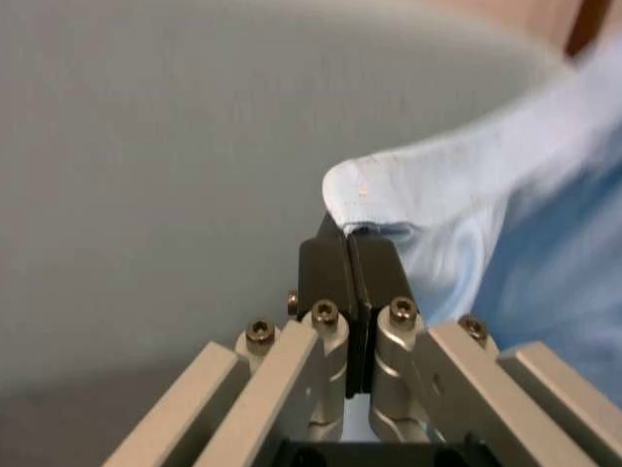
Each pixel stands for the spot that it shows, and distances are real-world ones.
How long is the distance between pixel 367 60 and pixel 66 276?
1.329 ft

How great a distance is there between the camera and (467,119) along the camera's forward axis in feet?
1.622

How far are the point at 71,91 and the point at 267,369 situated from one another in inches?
13.88

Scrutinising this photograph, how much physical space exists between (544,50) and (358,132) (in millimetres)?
384

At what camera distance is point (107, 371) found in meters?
0.391

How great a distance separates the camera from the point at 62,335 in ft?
1.187

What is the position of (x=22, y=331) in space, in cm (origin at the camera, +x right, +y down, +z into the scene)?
(-31.6, 8.1, 34.5)

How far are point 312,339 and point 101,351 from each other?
0.406m

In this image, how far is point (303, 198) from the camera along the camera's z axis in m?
0.429

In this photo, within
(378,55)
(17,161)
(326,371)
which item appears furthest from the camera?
(378,55)

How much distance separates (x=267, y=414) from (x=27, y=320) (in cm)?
41.6

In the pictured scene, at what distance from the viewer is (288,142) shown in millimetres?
402

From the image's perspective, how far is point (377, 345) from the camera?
98mm

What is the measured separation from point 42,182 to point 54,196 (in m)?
0.014

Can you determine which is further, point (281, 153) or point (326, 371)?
point (281, 153)

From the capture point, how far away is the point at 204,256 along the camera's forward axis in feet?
1.312

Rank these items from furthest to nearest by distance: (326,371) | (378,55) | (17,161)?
(378,55), (17,161), (326,371)

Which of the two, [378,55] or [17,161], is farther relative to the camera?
[378,55]

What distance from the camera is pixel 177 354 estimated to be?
1.381 ft

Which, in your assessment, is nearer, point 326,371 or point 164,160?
point 326,371

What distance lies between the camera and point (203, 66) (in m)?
0.348

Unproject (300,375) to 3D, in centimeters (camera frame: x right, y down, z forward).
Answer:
(-0.2, 2.4, 7.2)

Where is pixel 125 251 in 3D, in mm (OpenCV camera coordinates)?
(-213, 16, 364)
